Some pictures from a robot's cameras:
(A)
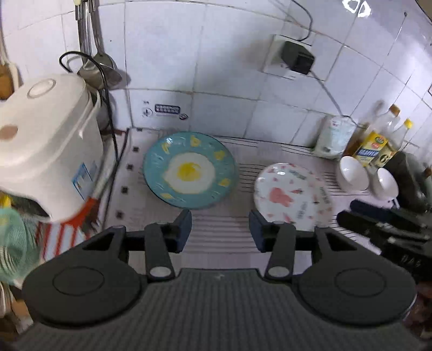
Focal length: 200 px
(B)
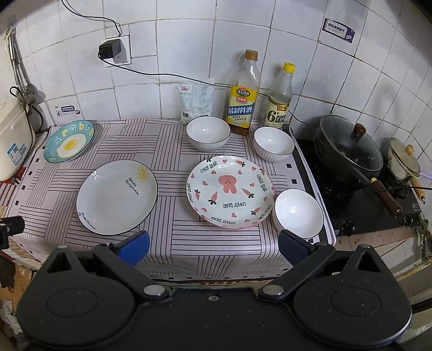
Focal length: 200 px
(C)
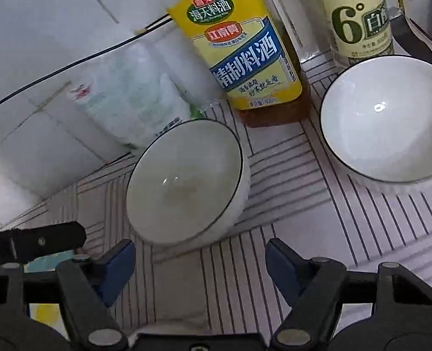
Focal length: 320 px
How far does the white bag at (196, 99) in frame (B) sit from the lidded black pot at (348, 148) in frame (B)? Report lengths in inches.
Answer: Estimated: 18.7 inches.
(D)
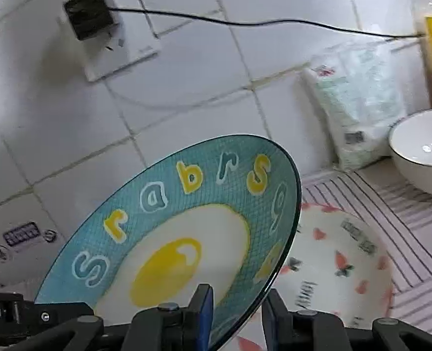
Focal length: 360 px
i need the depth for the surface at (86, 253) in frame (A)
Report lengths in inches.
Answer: It's 2.5 inches away.
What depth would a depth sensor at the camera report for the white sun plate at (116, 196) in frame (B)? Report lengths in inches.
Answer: Somewhere near 17.4 inches.
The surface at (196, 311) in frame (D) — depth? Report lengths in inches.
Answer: The surface at (196, 311) in frame (D) sits about 4.1 inches away.
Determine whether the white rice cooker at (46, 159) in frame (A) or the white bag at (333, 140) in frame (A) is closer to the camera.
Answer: The white rice cooker is closest.
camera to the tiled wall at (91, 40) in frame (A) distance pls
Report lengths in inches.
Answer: Its depth is about 11.3 inches.
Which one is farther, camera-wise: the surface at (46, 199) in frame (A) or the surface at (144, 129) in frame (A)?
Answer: The surface at (144, 129) in frame (A) is deeper.
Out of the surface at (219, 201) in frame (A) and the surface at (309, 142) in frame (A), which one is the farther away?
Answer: The surface at (309, 142) in frame (A) is more distant.
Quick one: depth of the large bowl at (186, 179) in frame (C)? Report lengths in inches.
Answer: Maybe 12.3 inches.
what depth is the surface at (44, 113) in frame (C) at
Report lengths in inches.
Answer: 14.0 inches, roughly.
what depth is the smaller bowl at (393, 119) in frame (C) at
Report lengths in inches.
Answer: 9.7 inches.
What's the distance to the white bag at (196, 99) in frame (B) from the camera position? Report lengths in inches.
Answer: Its depth is about 21.4 inches.
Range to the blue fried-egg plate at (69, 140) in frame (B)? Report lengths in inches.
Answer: Maybe 21.3 inches.
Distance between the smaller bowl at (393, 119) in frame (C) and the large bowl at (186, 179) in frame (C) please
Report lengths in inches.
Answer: They're about 8.0 inches apart.
